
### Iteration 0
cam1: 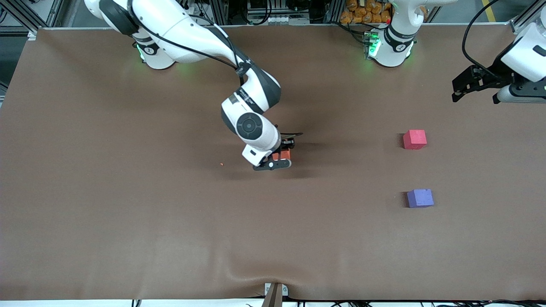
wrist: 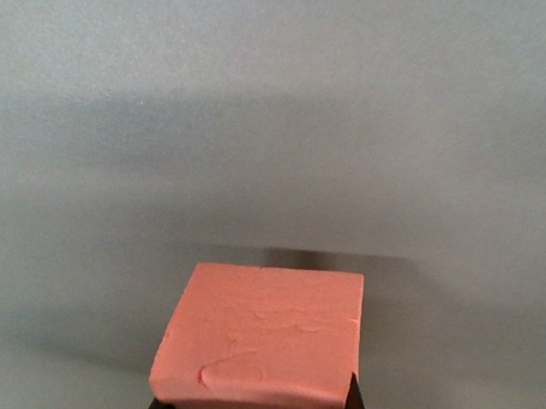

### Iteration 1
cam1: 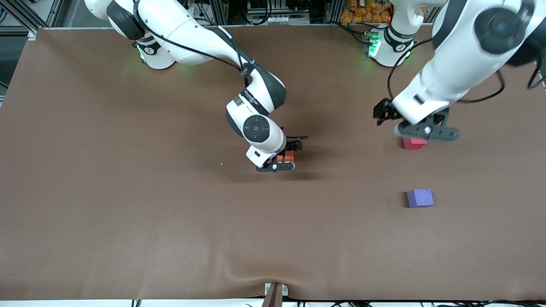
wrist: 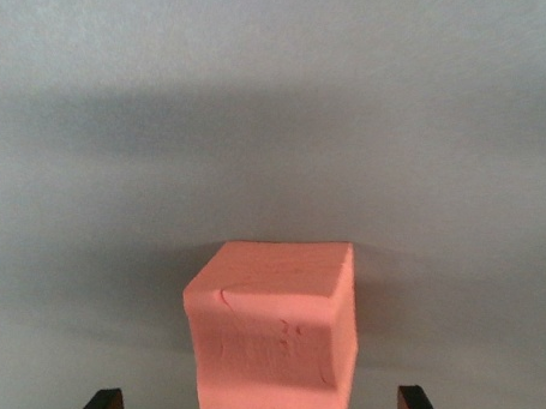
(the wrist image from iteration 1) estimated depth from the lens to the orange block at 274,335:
167 mm.
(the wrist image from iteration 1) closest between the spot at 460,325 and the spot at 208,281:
The spot at 208,281.
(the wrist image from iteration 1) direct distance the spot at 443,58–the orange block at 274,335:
128 mm.
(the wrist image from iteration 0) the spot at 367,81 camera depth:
181 mm.
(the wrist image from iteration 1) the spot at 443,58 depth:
187 mm.
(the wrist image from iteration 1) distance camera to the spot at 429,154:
198 mm.
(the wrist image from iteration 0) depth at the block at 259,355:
129 mm.
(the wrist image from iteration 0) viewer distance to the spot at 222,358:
128 mm.
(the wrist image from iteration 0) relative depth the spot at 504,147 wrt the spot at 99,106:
-42 mm.
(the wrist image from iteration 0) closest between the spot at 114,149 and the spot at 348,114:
The spot at 348,114.
